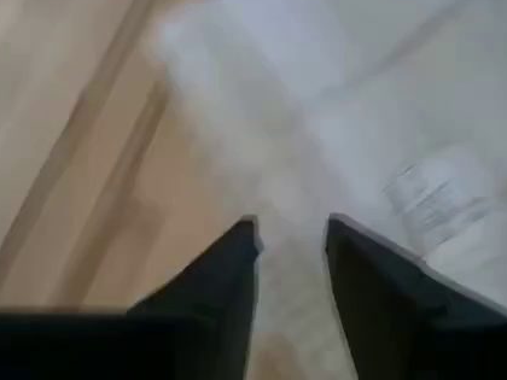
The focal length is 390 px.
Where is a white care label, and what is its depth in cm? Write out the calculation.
Location: (440, 192)
Edges: (402, 220), (484, 168)
Size in the image = √((484 − 402)² + (220 − 168)²) = 97 px
Real size ≈ 4.8 cm
Distance from the camera = focal length × real size ÷ size in the image = 390 × 4.8 ÷ 97 = 19.3 cm
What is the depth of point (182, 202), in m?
0.222
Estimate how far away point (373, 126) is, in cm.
20.9
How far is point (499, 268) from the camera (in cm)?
18.0
